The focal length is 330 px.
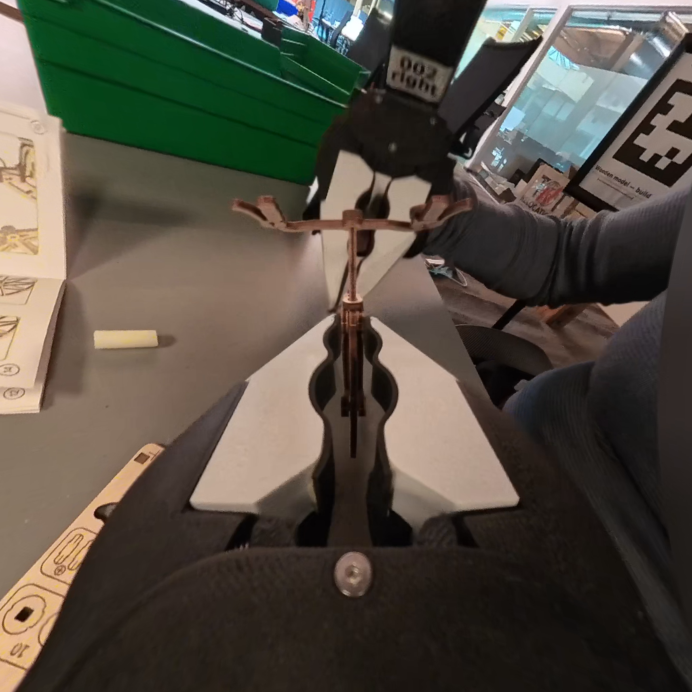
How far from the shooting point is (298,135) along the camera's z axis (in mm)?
386

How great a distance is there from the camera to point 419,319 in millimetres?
331

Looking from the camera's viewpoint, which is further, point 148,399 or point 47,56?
point 47,56

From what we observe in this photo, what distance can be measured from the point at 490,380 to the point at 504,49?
3.454 feet

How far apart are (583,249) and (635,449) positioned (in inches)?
8.70

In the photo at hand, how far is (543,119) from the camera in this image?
15.744 ft

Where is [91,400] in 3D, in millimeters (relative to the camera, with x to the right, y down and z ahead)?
(-119, 26, 157)

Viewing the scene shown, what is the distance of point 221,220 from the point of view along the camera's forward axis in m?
0.31

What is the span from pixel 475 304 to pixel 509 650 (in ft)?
7.58

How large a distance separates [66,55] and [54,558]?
0.35m

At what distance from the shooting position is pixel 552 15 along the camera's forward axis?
4804 millimetres

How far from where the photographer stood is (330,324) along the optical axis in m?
0.13

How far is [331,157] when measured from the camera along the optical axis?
0.21 metres

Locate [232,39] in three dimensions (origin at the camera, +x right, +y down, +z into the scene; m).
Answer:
(-0.151, -0.410, 0.452)

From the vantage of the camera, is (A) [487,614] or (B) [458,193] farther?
(B) [458,193]

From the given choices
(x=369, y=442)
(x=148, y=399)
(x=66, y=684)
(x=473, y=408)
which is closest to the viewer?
(x=66, y=684)

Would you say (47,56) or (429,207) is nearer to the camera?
(429,207)

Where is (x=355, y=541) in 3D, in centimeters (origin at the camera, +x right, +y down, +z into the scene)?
(0.5, 9.6, 15.8)

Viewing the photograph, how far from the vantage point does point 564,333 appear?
243.4 cm

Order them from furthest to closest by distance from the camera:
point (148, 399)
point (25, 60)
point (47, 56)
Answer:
point (25, 60) → point (47, 56) → point (148, 399)

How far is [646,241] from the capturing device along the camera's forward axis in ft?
1.01

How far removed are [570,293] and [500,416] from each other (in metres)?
0.38

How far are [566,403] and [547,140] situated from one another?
604.5 centimetres
